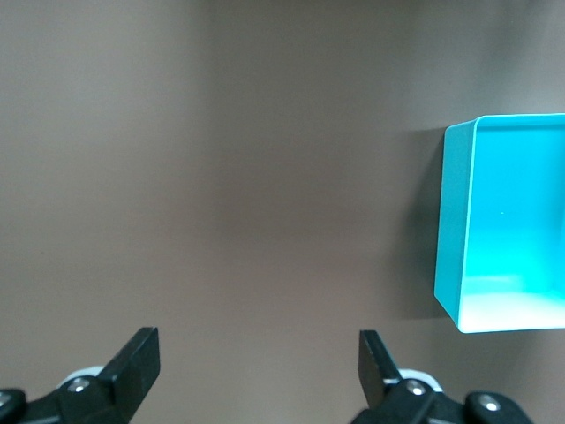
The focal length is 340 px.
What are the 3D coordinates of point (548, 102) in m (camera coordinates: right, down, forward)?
(0.433, -0.181, 0.555)

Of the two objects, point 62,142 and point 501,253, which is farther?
point 501,253

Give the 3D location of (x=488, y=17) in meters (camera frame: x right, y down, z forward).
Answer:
(0.316, -0.304, 0.524)

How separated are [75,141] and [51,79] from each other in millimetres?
96

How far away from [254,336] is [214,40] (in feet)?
1.645

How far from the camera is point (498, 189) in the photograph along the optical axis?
1.910ft

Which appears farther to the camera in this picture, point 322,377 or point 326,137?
point 322,377

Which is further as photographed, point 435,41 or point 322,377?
point 322,377

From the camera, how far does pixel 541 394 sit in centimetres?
67.1

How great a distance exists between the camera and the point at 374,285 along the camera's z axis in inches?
23.96

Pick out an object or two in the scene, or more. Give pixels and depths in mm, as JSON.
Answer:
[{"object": "box", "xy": [455, 221], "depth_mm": 525}]

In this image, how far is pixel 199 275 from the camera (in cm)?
59.2

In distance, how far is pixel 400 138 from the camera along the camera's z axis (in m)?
0.557

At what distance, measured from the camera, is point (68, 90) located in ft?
1.711

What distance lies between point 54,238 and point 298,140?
43.9 cm

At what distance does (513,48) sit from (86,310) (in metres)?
0.835

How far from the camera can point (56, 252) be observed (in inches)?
22.58

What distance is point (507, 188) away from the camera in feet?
1.910
